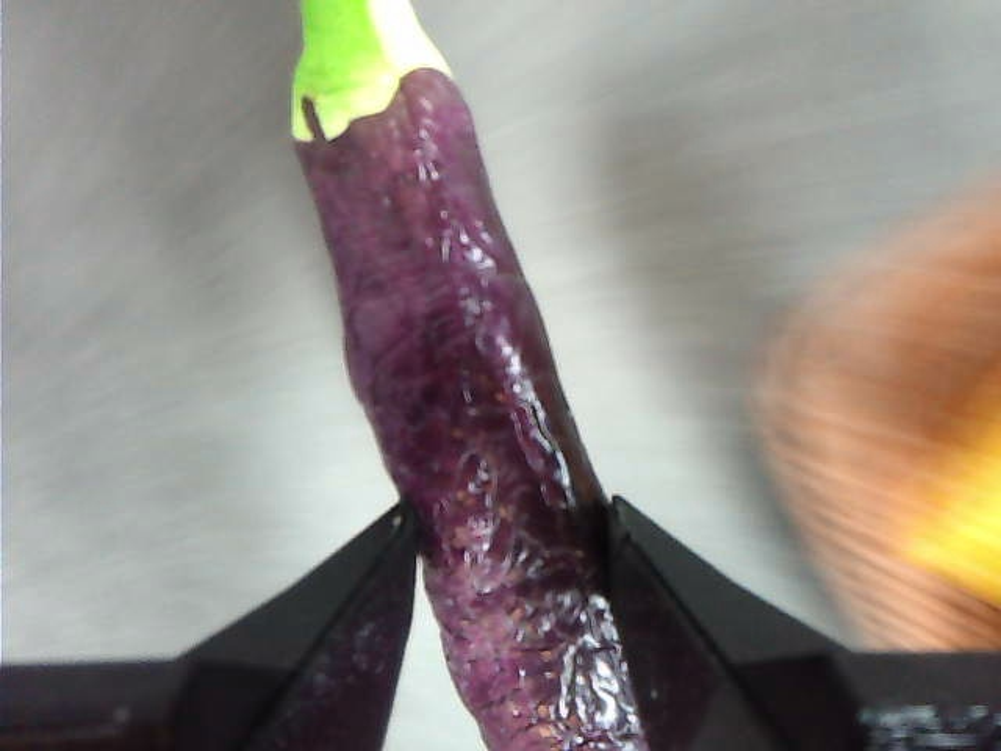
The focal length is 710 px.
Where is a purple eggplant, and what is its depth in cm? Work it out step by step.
Position in the image: (471, 440)
Edge pixels: (366, 412), (550, 349)
Apparent size = √((550 - 366)² + (412 - 349)²) = 194 px
Actual size ≈ 3.4 cm
Distance from the camera = focal length · actual size / apparent size = 710 · 3.4 / 194 = 12.4 cm
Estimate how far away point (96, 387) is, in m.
0.230
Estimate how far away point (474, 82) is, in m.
0.267
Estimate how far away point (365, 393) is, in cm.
12.3
